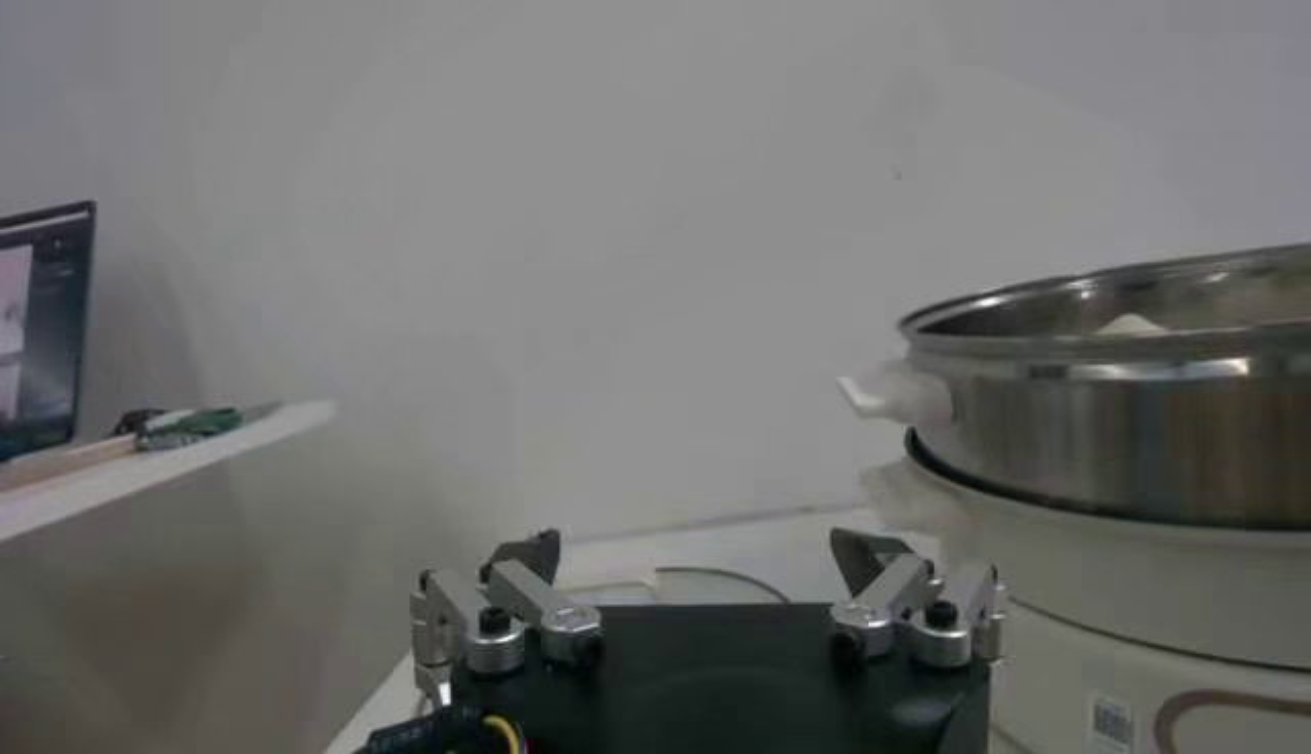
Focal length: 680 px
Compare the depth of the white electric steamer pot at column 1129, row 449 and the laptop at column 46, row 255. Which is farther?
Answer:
laptop
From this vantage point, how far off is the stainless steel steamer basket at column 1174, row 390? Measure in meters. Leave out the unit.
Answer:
0.237
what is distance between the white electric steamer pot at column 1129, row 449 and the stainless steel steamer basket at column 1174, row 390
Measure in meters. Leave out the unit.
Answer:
0.028
